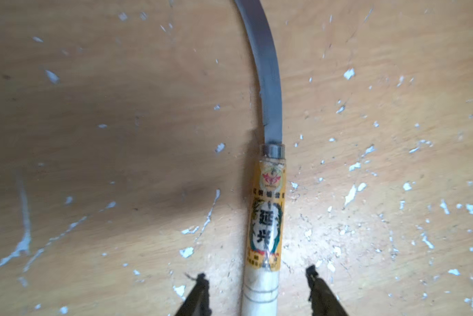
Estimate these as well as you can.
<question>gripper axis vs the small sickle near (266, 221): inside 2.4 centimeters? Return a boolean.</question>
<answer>true</answer>
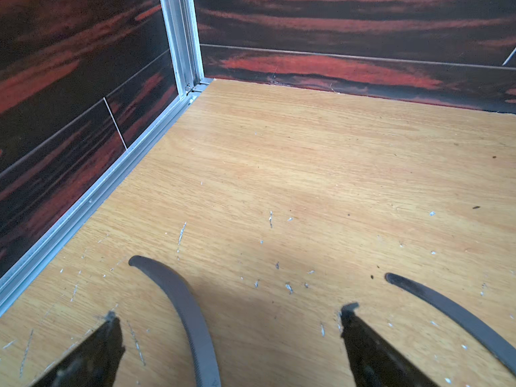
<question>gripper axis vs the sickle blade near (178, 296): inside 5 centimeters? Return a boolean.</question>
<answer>false</answer>
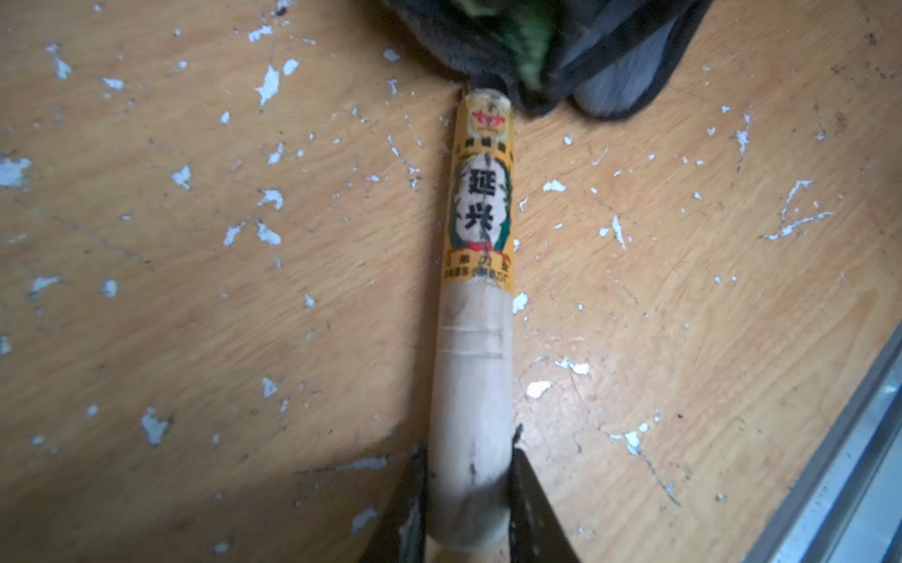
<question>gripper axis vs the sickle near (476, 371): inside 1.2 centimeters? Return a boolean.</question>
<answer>false</answer>
